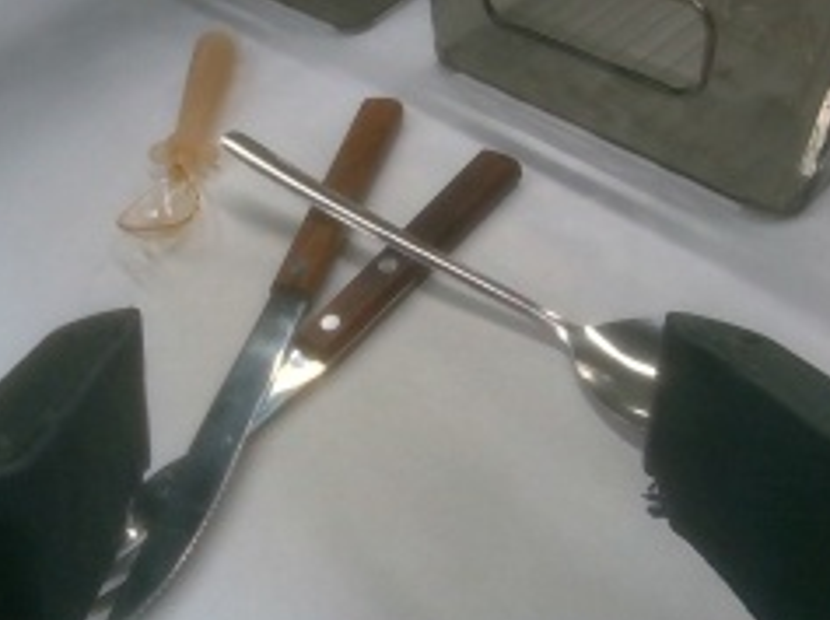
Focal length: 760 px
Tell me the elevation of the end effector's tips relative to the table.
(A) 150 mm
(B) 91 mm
B
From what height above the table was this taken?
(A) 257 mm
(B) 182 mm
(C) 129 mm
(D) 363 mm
B
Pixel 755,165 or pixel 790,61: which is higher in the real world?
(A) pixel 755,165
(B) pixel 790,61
B
